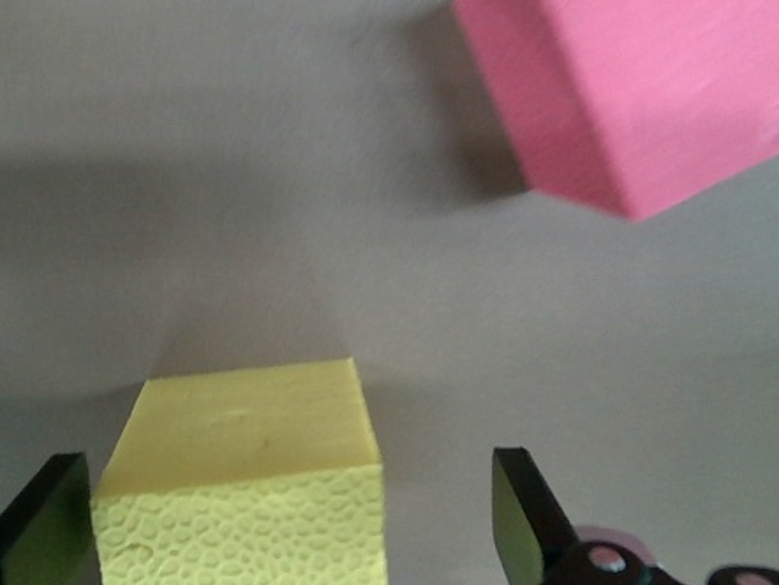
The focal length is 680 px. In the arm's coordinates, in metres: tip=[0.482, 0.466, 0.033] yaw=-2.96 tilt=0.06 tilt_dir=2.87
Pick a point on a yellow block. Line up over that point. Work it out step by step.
Yellow block: pixel (245, 522)
Going straight down, the gripper lands at: (292, 462)
Error right in the picture ≈ -0.008 m
Error up in the picture ≈ 0.004 m
Picture right, in the arm's axes = (cos(yaw), sin(yaw)) = (cos(-2.96), sin(-2.96)) = (-0.984, -0.181)
Picture up, in the arm's axes = (-sin(yaw), cos(yaw)) = (0.181, -0.984)
Move = error right × picture right + error up × picture up = -0.008 × (-0.984, -0.181) + 0.004 × (0.181, -0.984) = (0.009, -0.002) m
New position = tip + move = (0.482, 0.466) + (0.009, -0.002) = (0.491, 0.464) m
Distance to move = √(0.009² + (-0.002)²) = 0.009 m
Lined up before the move (within 0.02 m)? 0.009 < 0.02, so yes
